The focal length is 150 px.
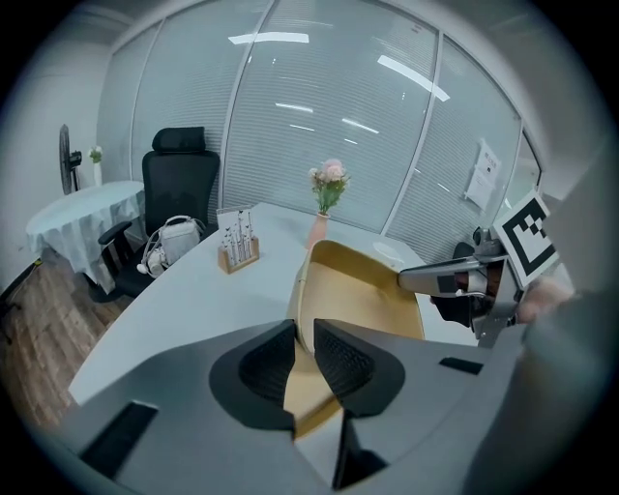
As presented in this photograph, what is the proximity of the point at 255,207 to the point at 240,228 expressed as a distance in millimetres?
476

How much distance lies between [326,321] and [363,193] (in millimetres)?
857

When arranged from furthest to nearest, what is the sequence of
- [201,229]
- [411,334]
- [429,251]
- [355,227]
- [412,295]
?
[429,251]
[355,227]
[201,229]
[412,295]
[411,334]

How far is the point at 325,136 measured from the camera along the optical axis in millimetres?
666

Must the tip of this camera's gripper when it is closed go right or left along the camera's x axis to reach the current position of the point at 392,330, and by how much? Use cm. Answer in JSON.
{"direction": "right", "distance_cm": 10.3}

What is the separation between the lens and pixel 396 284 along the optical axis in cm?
18.4

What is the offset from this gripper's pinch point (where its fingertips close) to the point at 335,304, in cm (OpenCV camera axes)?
(2.5, 1.2, 5.2)

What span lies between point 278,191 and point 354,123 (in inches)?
22.82

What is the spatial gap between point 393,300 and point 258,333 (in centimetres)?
18.6

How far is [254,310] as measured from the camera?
253 mm

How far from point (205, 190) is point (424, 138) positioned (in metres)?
1.327

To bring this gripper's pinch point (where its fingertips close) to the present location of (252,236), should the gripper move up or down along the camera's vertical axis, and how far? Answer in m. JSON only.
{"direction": "up", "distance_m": 0.084}

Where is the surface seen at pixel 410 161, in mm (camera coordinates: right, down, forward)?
(608, -508, 676)

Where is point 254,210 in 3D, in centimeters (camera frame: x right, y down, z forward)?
(-26.4, -19.3, 70.3)

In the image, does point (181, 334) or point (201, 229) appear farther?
point (201, 229)

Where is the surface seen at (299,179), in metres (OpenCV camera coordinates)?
(-0.044, -0.397, 0.791)

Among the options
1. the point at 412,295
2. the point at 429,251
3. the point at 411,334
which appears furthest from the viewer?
the point at 429,251

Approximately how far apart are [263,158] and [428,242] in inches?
50.20

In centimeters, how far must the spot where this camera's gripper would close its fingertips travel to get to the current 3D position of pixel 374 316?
10.4

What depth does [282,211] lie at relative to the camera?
794mm

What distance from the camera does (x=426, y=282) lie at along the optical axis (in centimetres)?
14.1

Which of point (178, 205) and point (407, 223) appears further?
point (407, 223)

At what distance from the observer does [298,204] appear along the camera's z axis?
2.834 ft

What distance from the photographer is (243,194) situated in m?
0.850

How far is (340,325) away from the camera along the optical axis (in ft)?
0.313

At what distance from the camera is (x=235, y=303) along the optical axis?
0.835 feet
